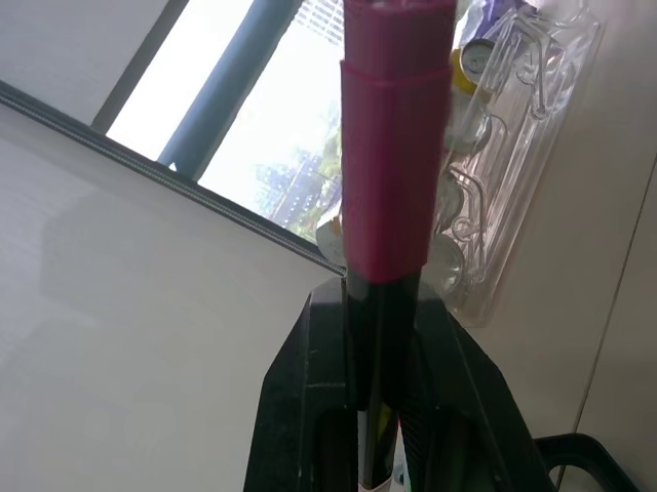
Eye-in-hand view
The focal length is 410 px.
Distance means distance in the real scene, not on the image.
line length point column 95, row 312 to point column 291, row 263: 27.8 centimeters
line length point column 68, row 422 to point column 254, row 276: 30.7 centimeters
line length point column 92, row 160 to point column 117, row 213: 8.7 centimeters
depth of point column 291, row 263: 62.6 centimeters
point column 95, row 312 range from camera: 54.7 centimeters
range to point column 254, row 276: 60.9 centimeters
